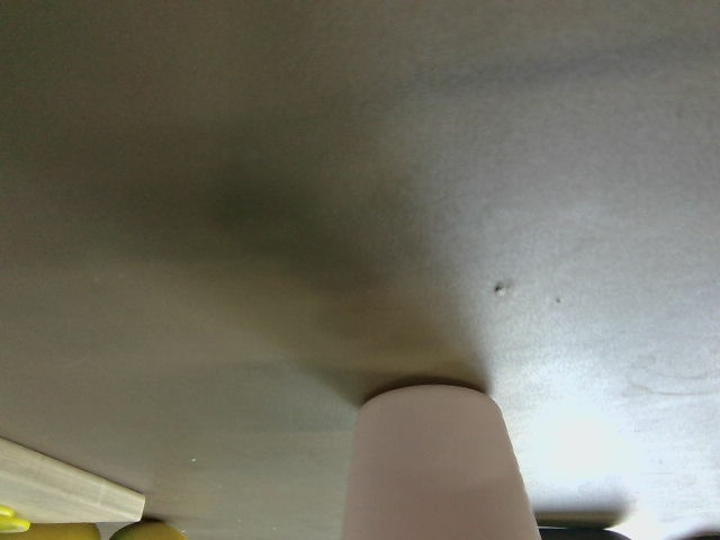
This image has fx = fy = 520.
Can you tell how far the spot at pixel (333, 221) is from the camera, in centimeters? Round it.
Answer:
about 12 centimeters
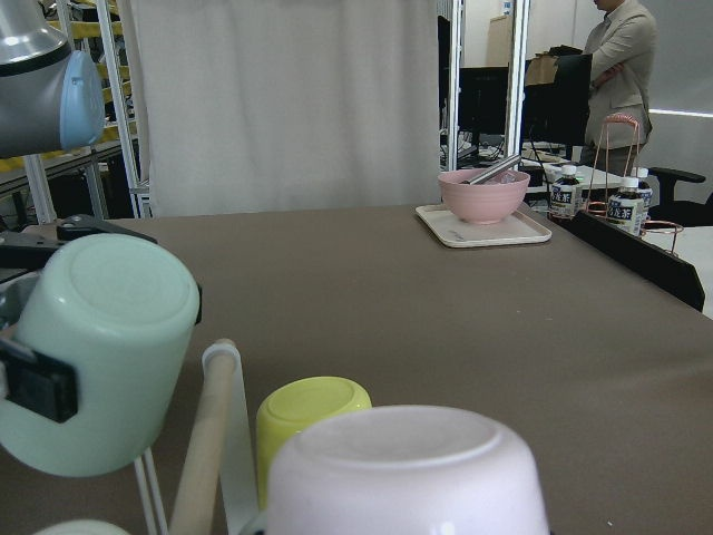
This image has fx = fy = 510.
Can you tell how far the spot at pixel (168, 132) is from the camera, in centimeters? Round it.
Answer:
about 179 centimeters
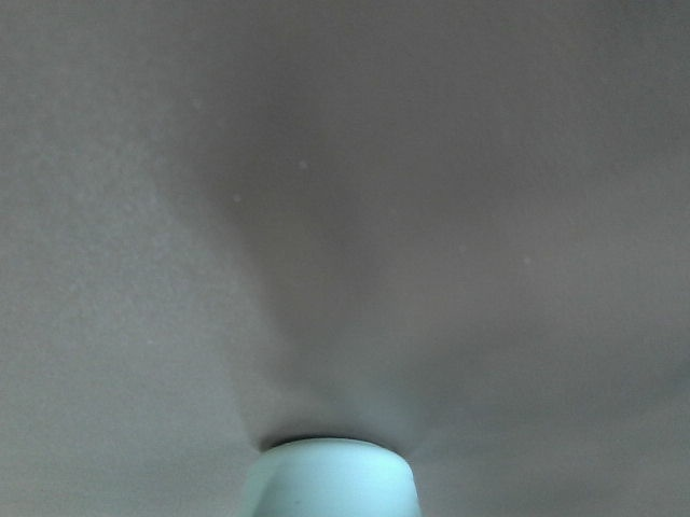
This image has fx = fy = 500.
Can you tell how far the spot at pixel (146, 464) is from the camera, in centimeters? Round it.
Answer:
about 19 centimeters
